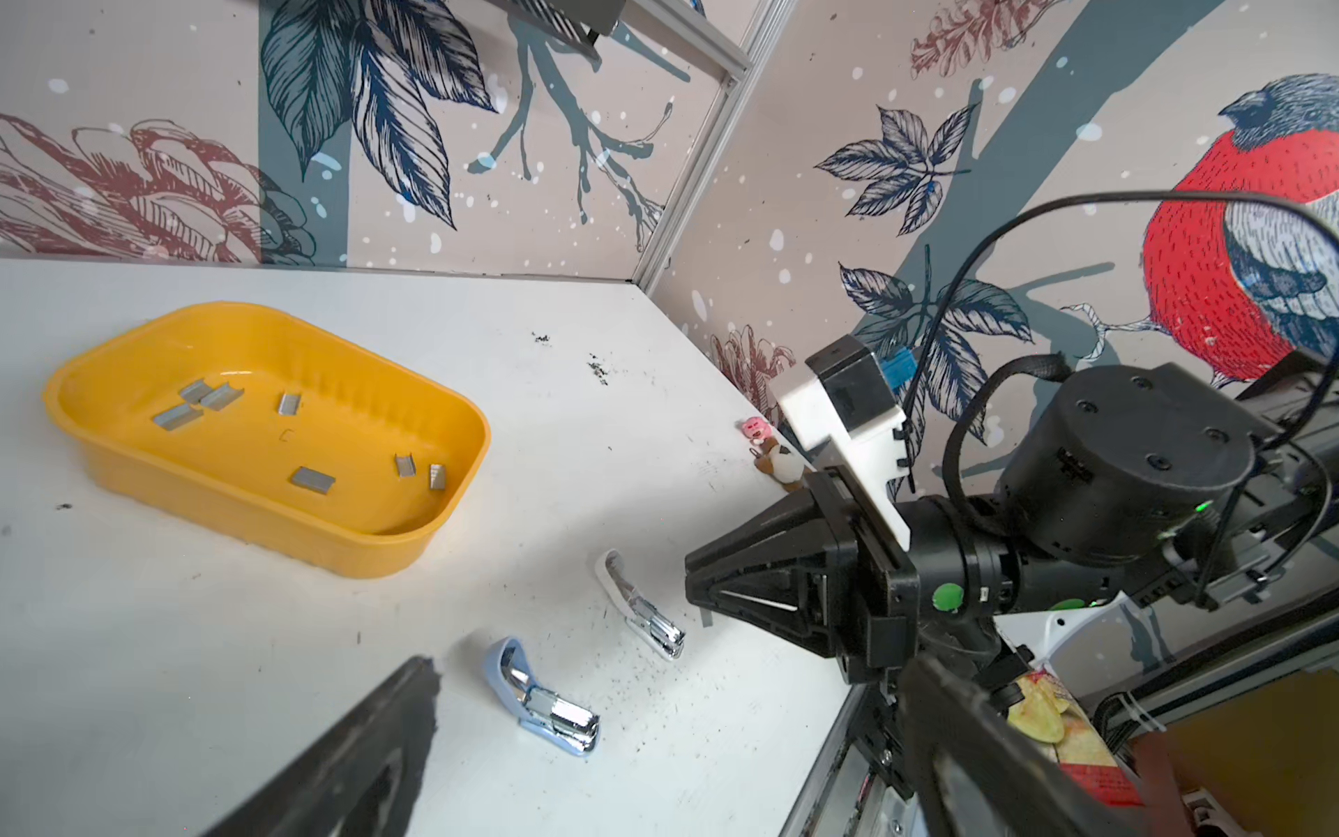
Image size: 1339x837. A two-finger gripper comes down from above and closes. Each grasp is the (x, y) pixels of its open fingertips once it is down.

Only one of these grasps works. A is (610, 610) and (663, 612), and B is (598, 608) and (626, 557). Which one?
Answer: B

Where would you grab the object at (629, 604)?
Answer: [[619, 631], [653, 594]]

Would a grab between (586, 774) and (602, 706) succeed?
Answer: No

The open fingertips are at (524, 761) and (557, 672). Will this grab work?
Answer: Yes

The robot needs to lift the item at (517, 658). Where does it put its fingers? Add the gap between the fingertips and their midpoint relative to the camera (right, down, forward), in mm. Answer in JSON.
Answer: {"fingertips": [[525, 744], [548, 677]], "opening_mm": 44, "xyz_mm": [-92, 201, 337]}

